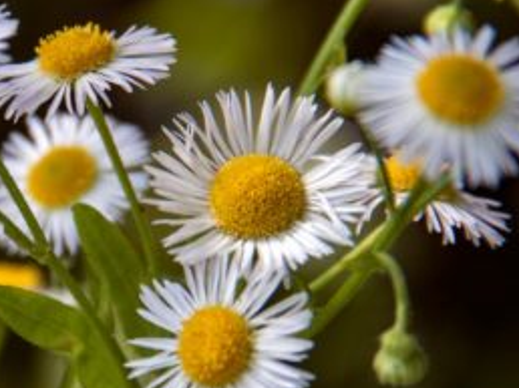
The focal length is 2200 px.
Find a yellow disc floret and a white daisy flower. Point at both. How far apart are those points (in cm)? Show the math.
Yellow disc floret: at (256, 196), depth ≈ 19.0 cm
White daisy flower: at (258, 183), depth ≈ 19.2 cm
Gap in the image plane ≈ 0.1 cm
Depth gap = 19.2 − 19.0 = 0.2 cm
Distance = √(gap in the image plane² + depth gap²) = √(0.1² + 0.2²) = 0.2 cm
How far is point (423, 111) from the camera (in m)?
0.173
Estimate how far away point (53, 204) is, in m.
0.220
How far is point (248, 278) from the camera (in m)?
0.191
